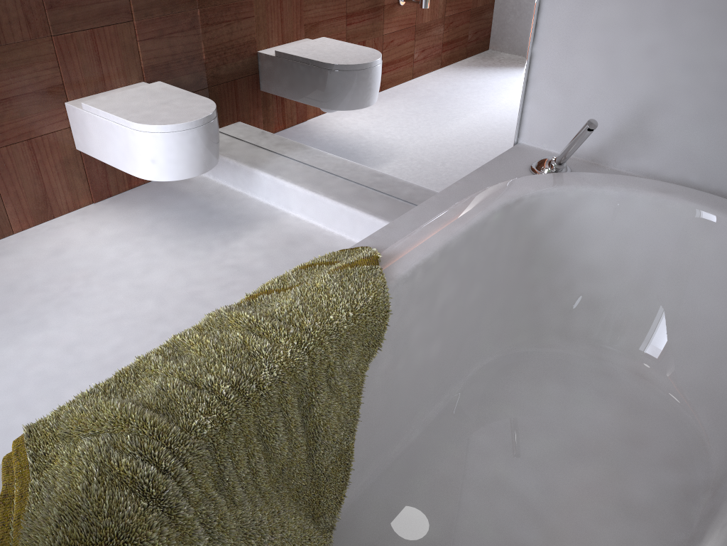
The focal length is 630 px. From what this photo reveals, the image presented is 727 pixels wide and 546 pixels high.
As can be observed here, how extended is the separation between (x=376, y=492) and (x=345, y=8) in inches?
60.0

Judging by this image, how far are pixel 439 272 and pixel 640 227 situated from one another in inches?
23.6

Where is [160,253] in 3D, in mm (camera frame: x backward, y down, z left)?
(-2189, -68, 707)

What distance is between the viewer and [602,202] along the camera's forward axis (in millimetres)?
1591

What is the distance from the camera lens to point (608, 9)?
1.58 metres

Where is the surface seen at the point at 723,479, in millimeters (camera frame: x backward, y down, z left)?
(-1300, 426, -742)

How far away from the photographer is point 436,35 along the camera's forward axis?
6.21ft

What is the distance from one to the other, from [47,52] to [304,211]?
1.02 metres

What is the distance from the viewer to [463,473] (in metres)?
1.35

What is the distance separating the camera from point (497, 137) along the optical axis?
1.91m

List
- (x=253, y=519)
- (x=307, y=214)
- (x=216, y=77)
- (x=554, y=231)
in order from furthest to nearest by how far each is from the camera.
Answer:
1. (x=216, y=77)
2. (x=307, y=214)
3. (x=554, y=231)
4. (x=253, y=519)

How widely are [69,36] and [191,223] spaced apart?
0.75 meters

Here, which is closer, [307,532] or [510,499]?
[307,532]

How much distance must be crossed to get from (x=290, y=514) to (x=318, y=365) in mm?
256

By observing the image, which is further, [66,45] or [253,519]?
[66,45]

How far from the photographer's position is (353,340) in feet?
3.63

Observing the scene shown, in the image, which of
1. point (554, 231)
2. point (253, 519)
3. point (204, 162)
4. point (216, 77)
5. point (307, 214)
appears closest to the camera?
point (253, 519)

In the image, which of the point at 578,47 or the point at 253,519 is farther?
the point at 578,47

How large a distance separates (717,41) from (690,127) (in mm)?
208

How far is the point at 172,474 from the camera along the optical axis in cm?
81

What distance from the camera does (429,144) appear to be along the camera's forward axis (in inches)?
82.1

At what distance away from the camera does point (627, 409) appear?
1.51m

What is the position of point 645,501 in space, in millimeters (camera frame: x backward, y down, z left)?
(-1294, 469, -580)
